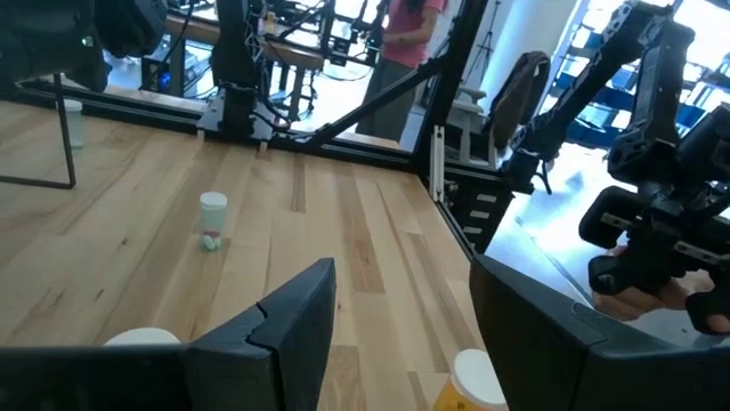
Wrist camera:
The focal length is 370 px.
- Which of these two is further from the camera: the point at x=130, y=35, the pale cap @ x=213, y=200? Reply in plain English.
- The pale cap @ x=213, y=200.
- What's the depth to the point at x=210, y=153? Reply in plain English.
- It's about 608 mm away.
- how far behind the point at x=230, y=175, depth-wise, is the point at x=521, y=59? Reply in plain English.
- Looks like 1770 mm.
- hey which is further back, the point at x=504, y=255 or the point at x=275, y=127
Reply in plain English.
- The point at x=504, y=255 is deeper.
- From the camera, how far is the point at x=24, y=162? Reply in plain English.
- Roughly 451 mm.
